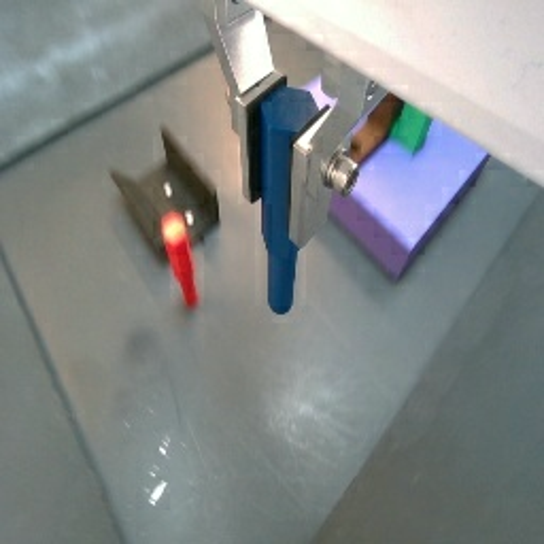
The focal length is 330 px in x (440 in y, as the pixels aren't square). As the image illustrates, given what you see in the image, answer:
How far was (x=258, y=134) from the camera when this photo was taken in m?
0.14

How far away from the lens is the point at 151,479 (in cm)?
31.2

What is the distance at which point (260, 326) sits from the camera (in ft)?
1.26

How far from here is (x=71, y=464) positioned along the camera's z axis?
0.30m

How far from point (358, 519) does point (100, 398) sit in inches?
10.42

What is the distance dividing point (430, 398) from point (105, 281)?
0.38 m

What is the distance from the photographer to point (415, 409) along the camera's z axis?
325 millimetres

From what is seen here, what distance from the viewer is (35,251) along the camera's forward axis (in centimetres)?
41.9

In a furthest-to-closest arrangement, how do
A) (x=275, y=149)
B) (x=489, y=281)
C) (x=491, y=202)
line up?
(x=491, y=202) > (x=489, y=281) > (x=275, y=149)

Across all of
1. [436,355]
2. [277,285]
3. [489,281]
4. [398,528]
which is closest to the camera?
[277,285]

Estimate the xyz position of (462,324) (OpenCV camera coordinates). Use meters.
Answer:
(0.223, 0.045, 0.374)

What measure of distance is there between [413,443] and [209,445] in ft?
0.63

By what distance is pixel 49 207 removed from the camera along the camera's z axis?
45.0 cm

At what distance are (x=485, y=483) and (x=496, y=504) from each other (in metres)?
0.01

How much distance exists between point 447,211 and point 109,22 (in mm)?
550

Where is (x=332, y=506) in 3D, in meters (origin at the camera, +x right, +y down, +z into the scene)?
(0.062, 0.164, 0.306)

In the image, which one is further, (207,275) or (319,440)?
(207,275)

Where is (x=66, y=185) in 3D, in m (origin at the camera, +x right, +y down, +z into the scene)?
(-0.283, -0.092, 0.468)

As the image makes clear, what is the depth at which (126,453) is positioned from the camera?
321 millimetres

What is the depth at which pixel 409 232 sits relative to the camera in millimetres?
376

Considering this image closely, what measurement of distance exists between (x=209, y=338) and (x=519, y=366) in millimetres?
303

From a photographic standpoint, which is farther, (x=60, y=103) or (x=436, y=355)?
(x=60, y=103)

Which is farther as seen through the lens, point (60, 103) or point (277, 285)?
point (60, 103)
